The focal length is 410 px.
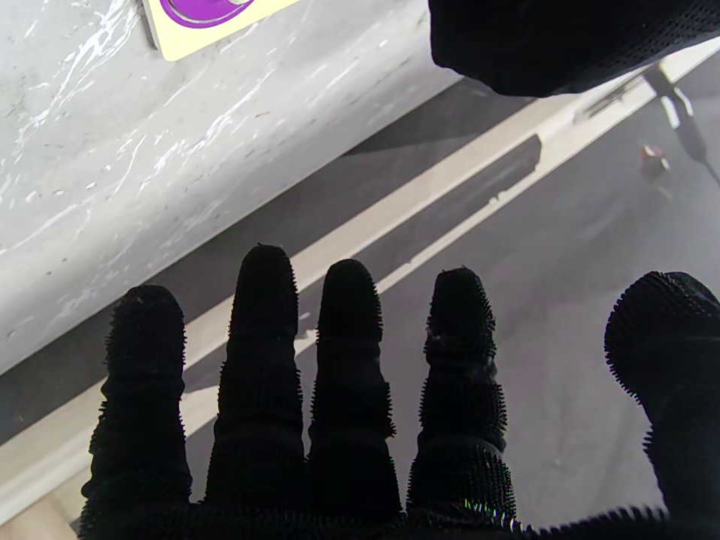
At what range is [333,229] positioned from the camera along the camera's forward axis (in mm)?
513

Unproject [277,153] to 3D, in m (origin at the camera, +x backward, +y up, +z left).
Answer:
(-0.361, 0.103, 0.073)

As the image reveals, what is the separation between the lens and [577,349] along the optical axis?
61.5 centimetres

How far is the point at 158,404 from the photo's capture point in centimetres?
8.9

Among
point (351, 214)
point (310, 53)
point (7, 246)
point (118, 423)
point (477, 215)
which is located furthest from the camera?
point (477, 215)

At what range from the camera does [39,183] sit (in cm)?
18.0

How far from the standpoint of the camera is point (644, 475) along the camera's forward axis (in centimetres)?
62.7

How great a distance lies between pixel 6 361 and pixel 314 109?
354 mm

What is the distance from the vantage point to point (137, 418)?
0.086 metres

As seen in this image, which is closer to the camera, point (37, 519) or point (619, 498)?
point (37, 519)

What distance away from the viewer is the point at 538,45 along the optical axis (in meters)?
0.172

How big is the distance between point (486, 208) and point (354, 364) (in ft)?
1.710

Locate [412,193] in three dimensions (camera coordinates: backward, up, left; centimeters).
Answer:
(-55.0, 10.2, -6.8)

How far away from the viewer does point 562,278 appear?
2.017ft

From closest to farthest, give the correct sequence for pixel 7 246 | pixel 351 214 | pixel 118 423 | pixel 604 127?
pixel 118 423 < pixel 7 246 < pixel 351 214 < pixel 604 127

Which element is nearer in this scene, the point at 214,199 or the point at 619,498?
the point at 214,199

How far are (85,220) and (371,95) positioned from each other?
0.886ft

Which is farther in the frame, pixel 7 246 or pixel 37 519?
pixel 37 519

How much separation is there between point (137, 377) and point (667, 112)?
2.833 ft

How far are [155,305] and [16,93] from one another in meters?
0.101

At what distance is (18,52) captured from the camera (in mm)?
119

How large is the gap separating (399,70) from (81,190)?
285 mm

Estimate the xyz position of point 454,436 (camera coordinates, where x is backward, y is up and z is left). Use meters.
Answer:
(-0.099, -0.040, -0.023)
